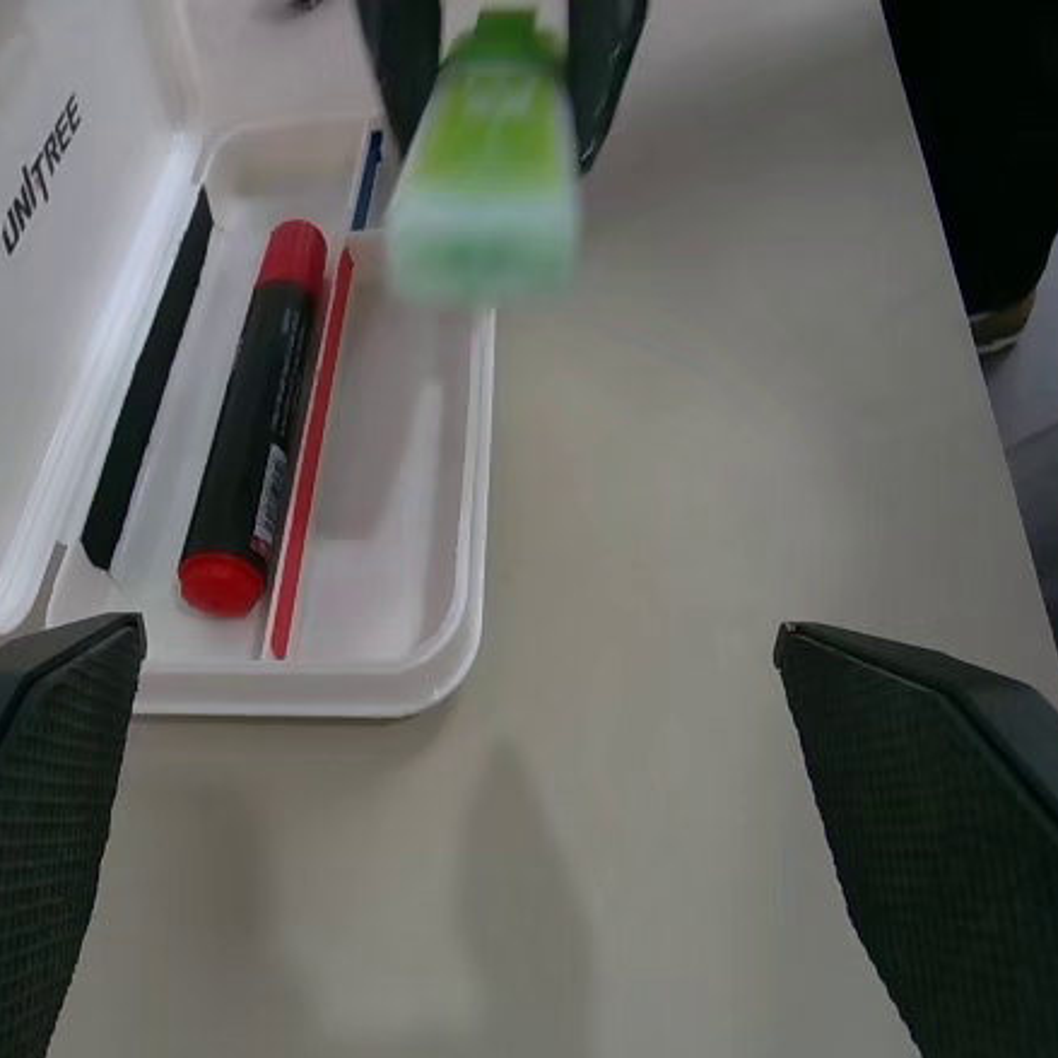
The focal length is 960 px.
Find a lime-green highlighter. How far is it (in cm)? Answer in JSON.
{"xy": [483, 222], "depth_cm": 11.9}
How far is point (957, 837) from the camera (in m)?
0.071
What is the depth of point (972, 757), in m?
0.069
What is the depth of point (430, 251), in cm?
12.2
